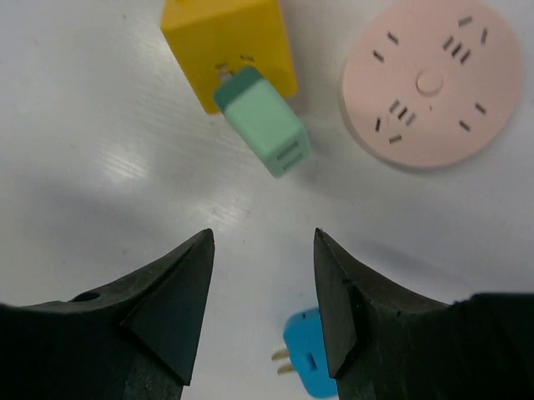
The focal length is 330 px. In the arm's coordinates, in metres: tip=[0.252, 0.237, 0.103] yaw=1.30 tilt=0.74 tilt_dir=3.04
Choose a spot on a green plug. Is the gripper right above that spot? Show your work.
Green plug: pixel (265, 124)
Where the gripper would land: (287, 204)
Offset right in the picture ≈ 0.000 m
Offset up in the picture ≈ 0.052 m
Picture right, in the arm's axes = (cos(yaw), sin(yaw)) = (cos(1.30), sin(1.30)) = (0.267, 0.964)
Picture up, in the arm's axes = (-sin(yaw), cos(yaw)) = (-0.964, 0.267)
Move = offset right × picture right + offset up × picture up = 0.000 × (0.267, 0.964) + 0.052 × (-0.964, 0.267) = (-0.050, 0.014) m
Goal = tip + move = (0.252, 0.237) + (-0.050, 0.014) = (0.202, 0.251) m
Distance to move = √((-0.050)² + 0.014²) = 0.052 m
Lined up (within 0.02 m)? 0.052 ≥ 0.02, so no
